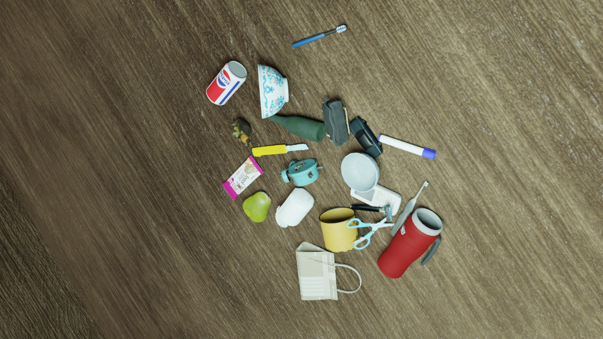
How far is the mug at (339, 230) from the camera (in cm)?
118.9
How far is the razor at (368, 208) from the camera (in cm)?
113.3
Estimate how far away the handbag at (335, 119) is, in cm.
111.1
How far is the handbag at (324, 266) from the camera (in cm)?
131.7
